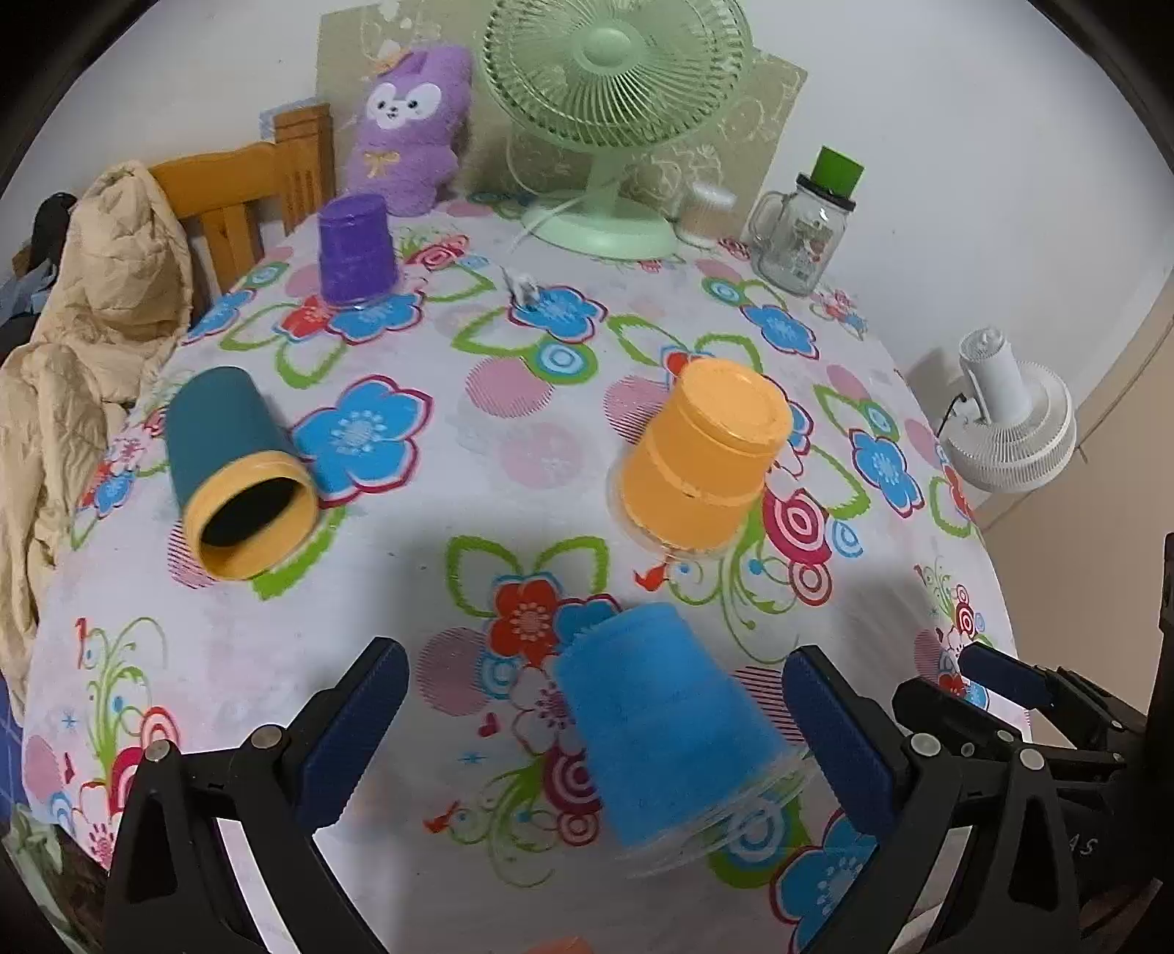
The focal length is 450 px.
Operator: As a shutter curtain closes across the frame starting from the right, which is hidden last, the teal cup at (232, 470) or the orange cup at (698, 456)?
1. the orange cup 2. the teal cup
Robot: 2
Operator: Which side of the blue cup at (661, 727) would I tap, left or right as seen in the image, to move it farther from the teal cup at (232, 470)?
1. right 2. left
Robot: 2
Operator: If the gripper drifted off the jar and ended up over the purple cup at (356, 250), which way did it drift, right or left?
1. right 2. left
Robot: 2
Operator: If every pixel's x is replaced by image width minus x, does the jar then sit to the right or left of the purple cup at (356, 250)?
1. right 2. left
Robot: 2
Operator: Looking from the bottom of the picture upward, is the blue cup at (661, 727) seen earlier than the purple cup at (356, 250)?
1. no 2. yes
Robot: 2
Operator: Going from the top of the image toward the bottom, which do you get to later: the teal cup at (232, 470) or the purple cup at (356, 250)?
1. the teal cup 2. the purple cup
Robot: 1
